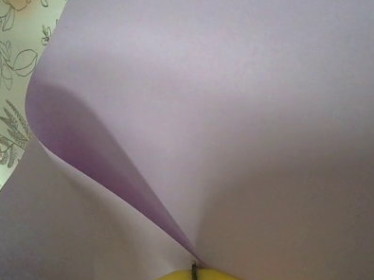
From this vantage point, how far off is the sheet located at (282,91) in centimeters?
About 6.4 cm
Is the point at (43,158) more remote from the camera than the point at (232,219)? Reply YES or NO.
YES
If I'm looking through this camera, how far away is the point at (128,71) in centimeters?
About 9.1 cm
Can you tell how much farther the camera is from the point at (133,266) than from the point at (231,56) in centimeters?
About 3.9 cm
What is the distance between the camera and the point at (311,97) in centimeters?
About 6.1 cm
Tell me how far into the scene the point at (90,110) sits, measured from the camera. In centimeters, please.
About 10.4 cm
